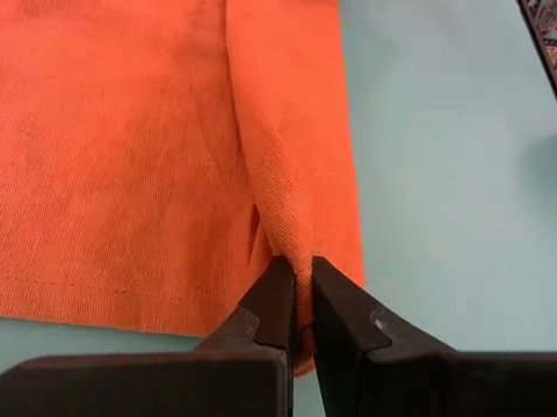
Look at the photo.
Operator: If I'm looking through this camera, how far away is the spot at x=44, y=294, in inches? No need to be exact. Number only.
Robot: 5
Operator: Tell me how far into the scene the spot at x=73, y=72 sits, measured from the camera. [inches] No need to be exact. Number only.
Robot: 6
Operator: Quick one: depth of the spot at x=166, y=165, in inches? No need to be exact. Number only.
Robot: 6
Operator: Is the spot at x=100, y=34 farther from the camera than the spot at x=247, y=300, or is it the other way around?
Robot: spot at x=100, y=34
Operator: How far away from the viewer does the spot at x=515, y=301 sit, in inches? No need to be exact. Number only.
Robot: 8
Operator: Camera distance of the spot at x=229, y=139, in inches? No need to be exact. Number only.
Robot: 7
